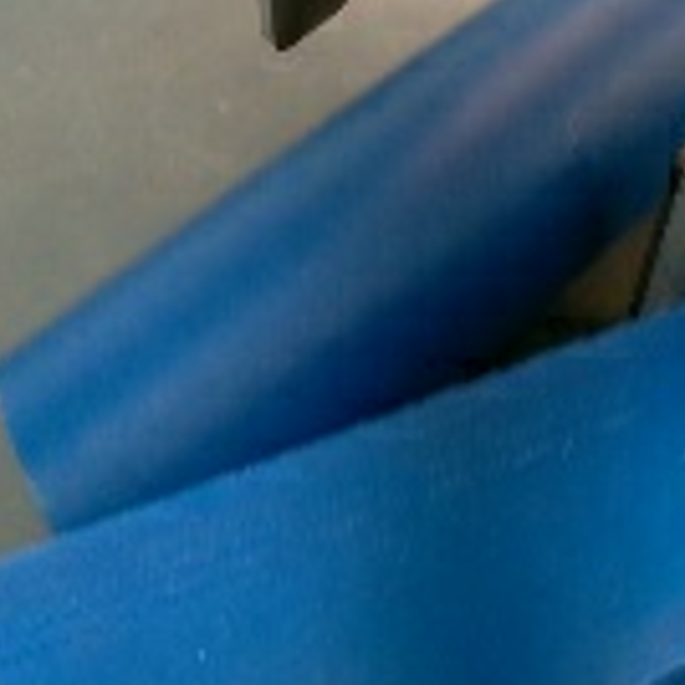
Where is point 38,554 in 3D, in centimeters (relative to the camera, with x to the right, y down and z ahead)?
(-3.2, 1.7, 8.7)

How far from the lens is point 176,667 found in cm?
8.0

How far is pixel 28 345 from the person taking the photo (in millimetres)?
117

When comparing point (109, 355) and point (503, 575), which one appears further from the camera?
point (109, 355)

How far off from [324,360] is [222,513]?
3.2cm

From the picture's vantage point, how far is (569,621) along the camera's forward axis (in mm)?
77

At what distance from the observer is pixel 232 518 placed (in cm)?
8.6

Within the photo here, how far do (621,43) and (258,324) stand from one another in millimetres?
70

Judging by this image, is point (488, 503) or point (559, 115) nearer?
point (488, 503)

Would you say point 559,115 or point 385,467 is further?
point 559,115

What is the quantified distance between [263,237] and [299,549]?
0.044 m

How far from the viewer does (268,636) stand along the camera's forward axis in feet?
0.264

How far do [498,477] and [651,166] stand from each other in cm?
6.5

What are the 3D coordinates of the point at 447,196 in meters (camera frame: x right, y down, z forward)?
(0.016, -0.017, 0.120)

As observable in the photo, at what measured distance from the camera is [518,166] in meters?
0.123

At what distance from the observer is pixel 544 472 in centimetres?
8.4

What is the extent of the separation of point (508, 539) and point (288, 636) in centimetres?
2.3

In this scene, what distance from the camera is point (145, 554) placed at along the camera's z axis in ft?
0.281

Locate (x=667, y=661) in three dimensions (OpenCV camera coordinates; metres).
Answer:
(0.031, 0.023, 0.074)

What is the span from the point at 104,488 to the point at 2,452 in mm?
57

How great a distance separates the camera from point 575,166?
12.4 centimetres
